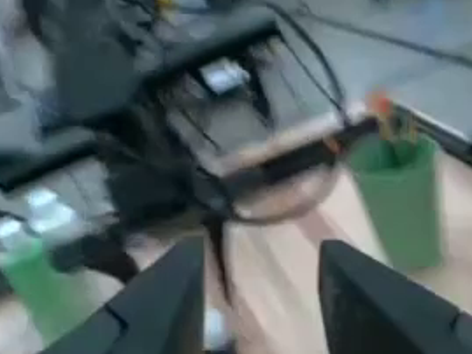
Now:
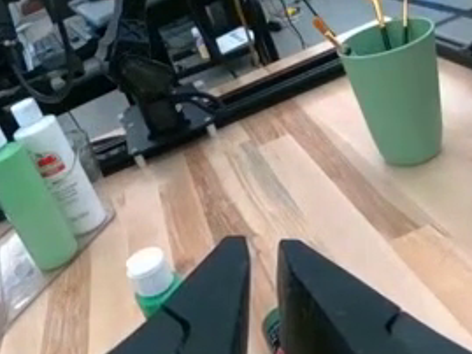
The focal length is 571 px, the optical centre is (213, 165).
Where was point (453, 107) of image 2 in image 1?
[451, 209]
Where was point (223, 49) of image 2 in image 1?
[218, 90]
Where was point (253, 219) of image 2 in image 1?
[262, 318]
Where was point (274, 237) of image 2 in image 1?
[284, 341]
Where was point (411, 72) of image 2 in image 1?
[416, 192]
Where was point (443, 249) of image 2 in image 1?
out of view
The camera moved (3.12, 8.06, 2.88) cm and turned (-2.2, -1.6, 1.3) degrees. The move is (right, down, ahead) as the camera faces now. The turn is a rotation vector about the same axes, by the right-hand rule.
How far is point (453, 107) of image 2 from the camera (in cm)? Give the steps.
Match in image 1: (451, 209)
Lens distortion: small
Without the rotation = (451, 209) rotated by (2.2, 1.6, -1.3) degrees = (470, 182)
Disparity in y = 182 − 107 = 75 px
Pixels from centre = 182 − 165 = 17 px
Depth = (focal length × move down − pixels from centre × move ahead) / disparity = (571 × 8.06 − 17 × 2.88) / 75 = (4602.26 − 48.96) / 75 = 4553.3 / 75 = 60.7 cm
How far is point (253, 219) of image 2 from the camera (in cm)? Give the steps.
Match in image 1: (262, 318)
Lens distortion: small
Without the rotation = (262, 318) rotated by (2.2, 1.6, -1.3) degrees = (281, 294)
Disparity in y = 294 − 219 = 75 px
Pixels from centre = 294 − 165 = 129 px
Depth = (focal length × move down − pixels from centre × move ahead) / disparity = (571 × 8.06 − 129 × 2.88) / 75 = (4602.26 − 371.52) / 75 = 4230.74 / 75 = 56.4 cm
